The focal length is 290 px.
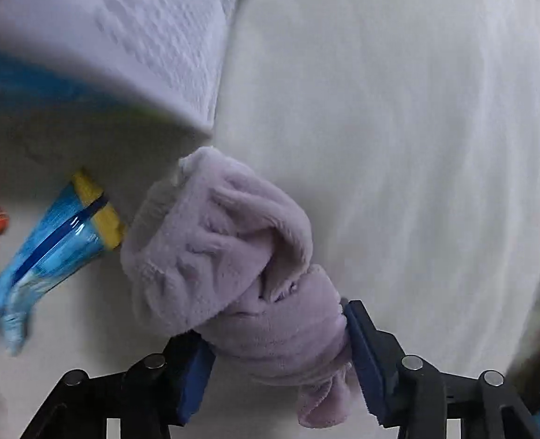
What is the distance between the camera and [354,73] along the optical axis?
4.61 inches

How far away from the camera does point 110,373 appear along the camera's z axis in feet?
0.471

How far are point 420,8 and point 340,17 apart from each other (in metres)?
0.050

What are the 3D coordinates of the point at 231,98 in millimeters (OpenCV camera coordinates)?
(-17, -54, 121)

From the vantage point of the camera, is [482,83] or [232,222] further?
[482,83]

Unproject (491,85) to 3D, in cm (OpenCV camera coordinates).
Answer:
(12.5, -7.9, 11.5)

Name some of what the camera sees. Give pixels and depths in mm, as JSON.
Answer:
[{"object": "blue packet", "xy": [50, 251], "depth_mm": 126}]

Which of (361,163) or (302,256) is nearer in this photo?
(302,256)

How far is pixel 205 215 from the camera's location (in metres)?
0.078

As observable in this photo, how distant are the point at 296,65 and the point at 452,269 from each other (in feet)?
0.425

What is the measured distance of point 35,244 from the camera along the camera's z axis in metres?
0.125

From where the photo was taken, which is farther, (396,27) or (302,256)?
(396,27)

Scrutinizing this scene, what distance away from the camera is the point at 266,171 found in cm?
12.5

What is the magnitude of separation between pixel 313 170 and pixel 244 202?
2.19 inches

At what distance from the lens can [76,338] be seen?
141mm

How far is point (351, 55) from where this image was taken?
0.380ft

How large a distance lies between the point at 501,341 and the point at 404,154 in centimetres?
15.4

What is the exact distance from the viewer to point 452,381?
0.064m
